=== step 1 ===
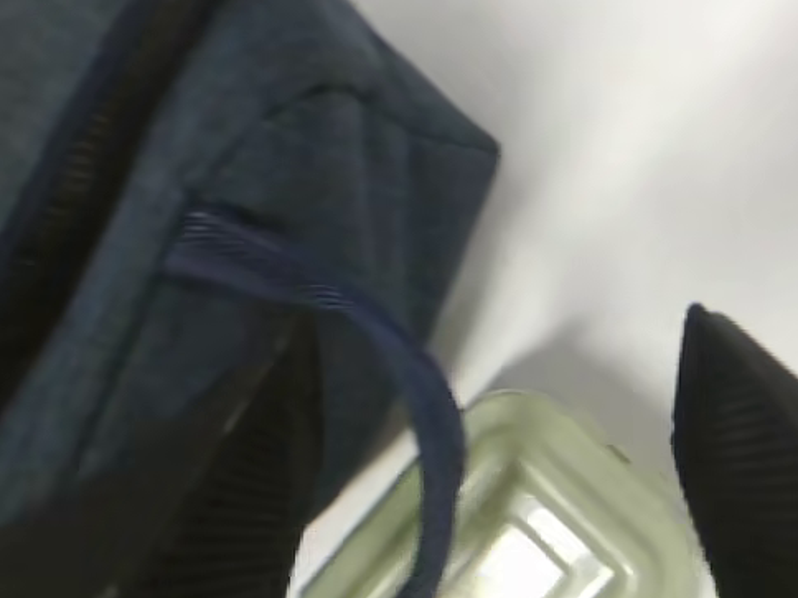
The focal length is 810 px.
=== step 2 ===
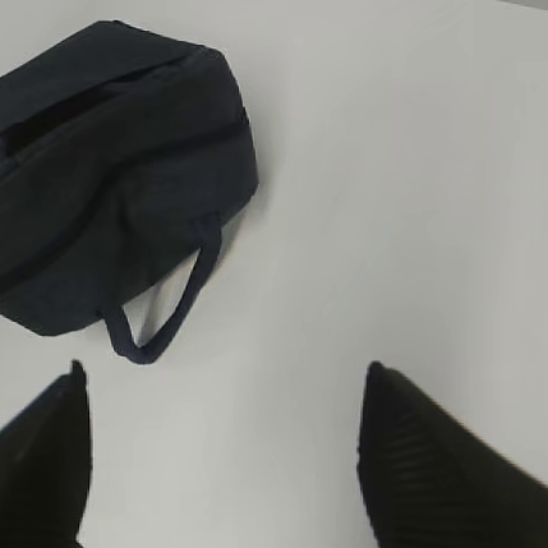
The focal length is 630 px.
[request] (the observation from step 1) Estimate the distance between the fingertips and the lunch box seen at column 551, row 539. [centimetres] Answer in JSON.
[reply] {"value_cm": 18.7}
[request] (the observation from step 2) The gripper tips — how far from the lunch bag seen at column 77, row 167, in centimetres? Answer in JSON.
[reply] {"value_cm": 27.5}
